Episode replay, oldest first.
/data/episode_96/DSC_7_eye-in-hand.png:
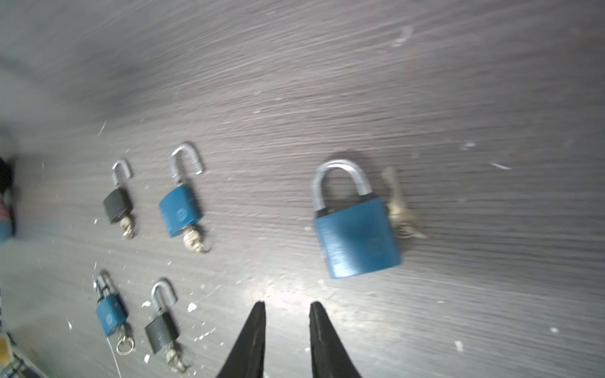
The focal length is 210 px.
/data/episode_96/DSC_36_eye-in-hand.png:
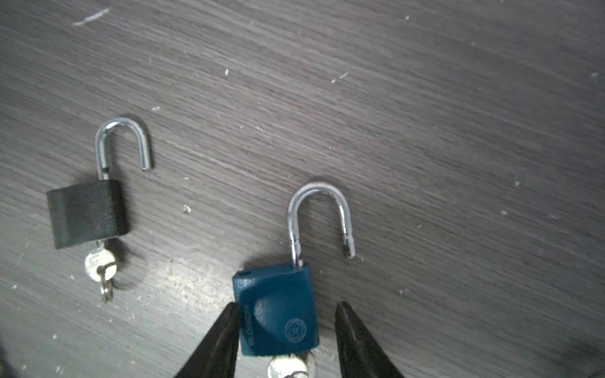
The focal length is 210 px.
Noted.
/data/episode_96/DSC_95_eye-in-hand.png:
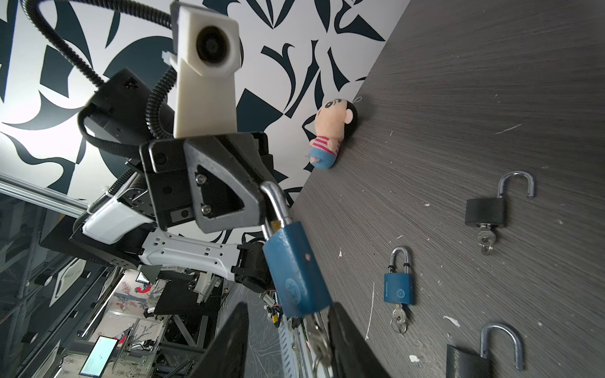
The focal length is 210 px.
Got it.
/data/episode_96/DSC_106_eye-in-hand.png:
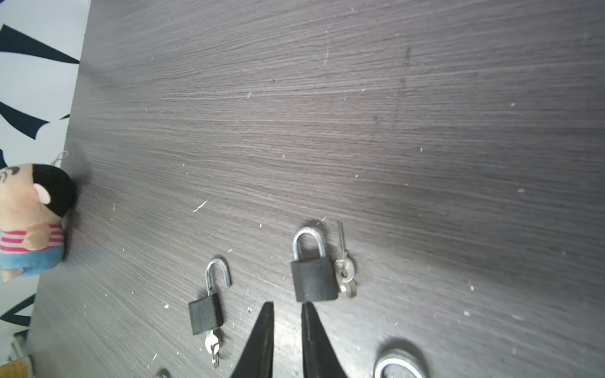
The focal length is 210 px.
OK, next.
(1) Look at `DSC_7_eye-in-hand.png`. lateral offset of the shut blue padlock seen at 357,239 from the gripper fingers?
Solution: 43 mm right
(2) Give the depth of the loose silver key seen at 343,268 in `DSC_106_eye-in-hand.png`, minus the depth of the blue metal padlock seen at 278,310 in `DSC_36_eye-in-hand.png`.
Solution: 61 mm
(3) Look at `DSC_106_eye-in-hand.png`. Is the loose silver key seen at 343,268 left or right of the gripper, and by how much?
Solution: 42 mm right
